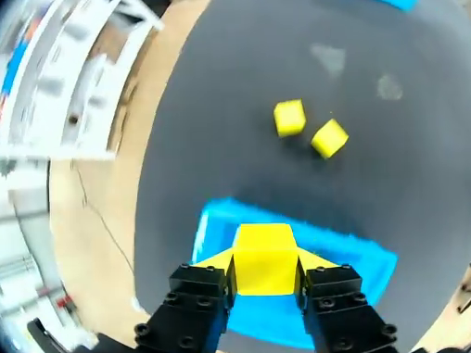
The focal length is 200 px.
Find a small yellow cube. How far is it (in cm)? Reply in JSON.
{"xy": [331, 137], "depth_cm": 21.9}
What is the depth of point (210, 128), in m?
0.267
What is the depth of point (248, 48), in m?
0.257
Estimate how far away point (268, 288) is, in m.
0.102
